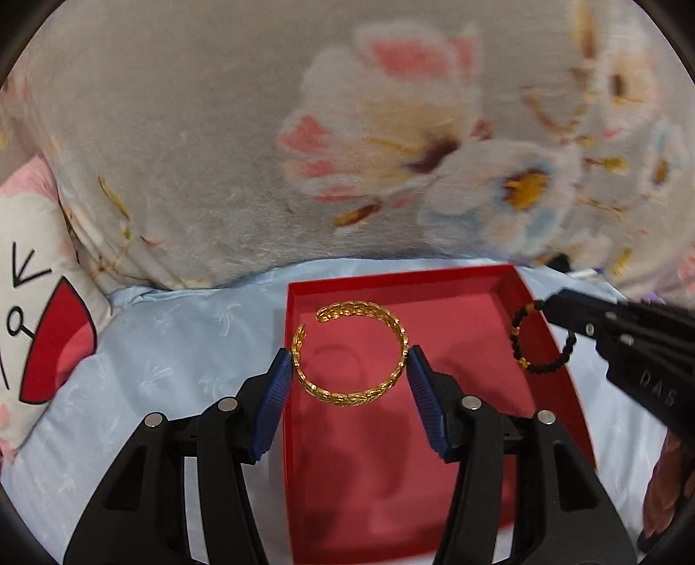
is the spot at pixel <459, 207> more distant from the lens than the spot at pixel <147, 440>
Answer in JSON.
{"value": true}
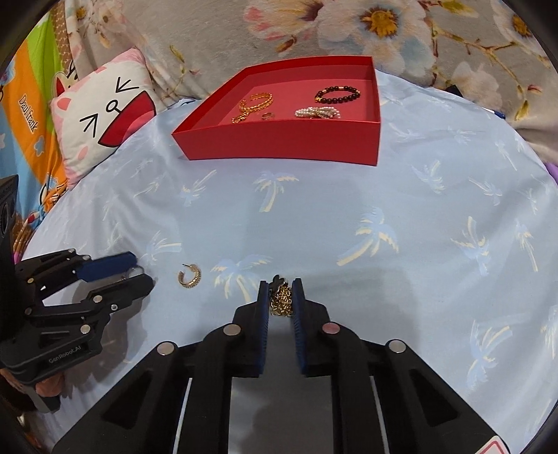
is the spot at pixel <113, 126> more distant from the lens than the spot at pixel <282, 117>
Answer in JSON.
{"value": true}
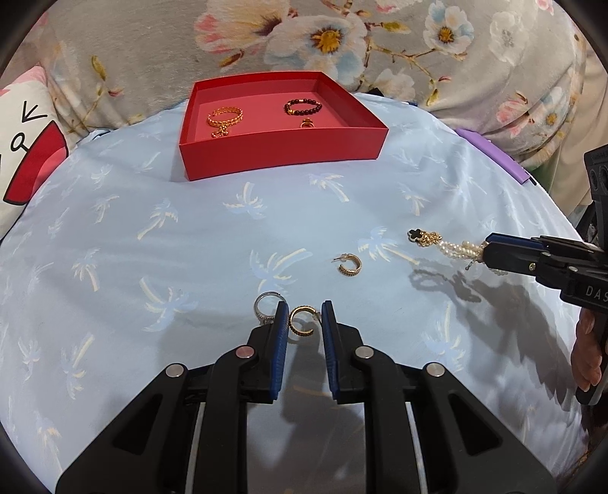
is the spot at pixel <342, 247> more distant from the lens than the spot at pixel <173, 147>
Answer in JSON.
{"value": false}
